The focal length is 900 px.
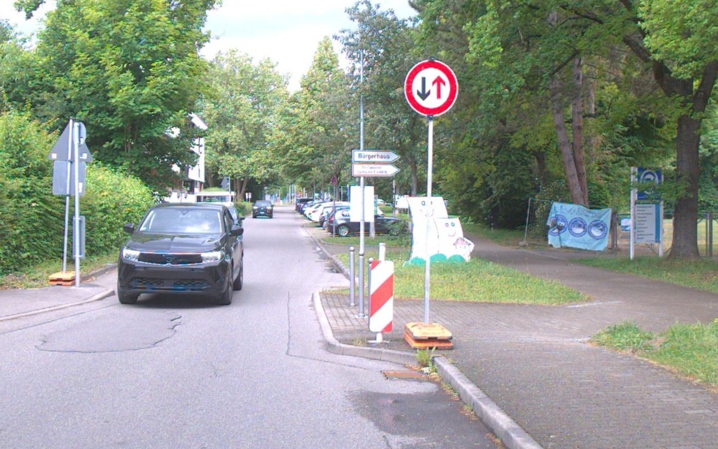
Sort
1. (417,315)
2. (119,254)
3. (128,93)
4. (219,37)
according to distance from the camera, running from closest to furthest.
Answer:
(417,315) < (119,254) < (128,93) < (219,37)

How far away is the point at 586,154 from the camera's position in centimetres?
4118

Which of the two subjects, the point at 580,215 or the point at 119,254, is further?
the point at 580,215

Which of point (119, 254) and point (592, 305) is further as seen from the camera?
point (119, 254)

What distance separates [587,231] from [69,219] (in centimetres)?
2652

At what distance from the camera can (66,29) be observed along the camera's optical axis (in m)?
30.7

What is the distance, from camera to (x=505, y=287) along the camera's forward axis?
18.6 meters

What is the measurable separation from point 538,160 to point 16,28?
24004mm

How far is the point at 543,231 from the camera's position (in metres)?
40.0

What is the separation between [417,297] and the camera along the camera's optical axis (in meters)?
16.4

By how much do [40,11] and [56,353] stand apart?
3047 centimetres

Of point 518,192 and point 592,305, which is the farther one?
point 518,192

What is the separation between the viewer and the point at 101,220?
2248 cm

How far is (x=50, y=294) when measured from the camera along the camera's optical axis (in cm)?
1520

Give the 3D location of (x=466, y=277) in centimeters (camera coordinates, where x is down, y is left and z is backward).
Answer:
(109, -232, -1978)

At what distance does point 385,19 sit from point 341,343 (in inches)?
809

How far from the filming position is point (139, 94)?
107ft

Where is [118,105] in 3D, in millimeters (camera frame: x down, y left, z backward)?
(-3844, 8192, -30388)

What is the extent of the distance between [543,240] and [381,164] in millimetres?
15557

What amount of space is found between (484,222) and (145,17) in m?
28.1

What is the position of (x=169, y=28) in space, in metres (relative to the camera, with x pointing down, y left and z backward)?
(-6.55, 6.64, -31.30)

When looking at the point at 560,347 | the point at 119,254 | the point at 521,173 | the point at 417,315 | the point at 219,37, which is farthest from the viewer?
the point at 521,173

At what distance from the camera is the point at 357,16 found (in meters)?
27.1
